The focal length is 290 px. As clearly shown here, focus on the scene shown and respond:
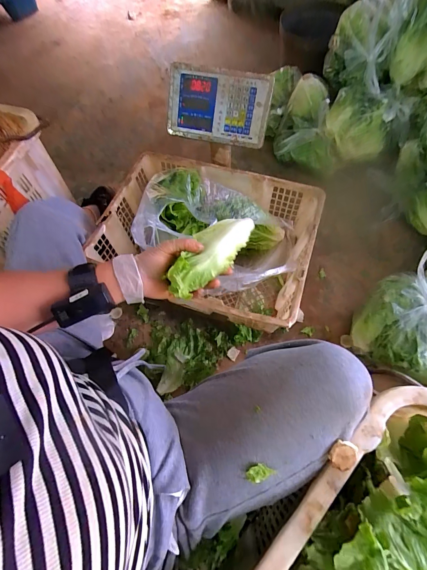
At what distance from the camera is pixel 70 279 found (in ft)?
1.27

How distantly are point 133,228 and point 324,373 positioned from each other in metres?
0.49

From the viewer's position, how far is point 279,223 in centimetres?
71.8

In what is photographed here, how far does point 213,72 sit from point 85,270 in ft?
1.84

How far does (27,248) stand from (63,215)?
9.6 centimetres

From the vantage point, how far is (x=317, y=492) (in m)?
0.34

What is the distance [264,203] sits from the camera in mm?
756

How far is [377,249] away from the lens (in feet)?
2.85

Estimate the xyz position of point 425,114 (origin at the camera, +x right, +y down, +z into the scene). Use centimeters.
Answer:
(61.2, -49.2, 83.9)

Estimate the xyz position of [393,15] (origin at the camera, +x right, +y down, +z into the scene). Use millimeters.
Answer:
(506, -756, 818)

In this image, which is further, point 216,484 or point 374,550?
point 216,484

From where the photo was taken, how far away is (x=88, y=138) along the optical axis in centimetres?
126.9

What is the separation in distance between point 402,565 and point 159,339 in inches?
24.53

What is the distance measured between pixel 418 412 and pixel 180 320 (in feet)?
1.86

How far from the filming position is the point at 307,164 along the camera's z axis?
985 mm

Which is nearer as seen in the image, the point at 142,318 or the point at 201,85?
the point at 201,85

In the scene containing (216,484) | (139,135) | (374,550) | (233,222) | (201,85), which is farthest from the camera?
(139,135)

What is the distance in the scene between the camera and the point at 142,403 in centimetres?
39.1

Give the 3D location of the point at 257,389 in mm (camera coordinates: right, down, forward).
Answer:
(56, 132, 369)

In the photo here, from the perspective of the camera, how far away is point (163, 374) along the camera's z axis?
2.456ft

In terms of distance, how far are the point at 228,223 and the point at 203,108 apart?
1.360ft

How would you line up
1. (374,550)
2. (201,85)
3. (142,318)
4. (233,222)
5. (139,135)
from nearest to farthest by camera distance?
1. (374,550)
2. (233,222)
3. (201,85)
4. (142,318)
5. (139,135)

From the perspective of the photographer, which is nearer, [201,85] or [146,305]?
[201,85]
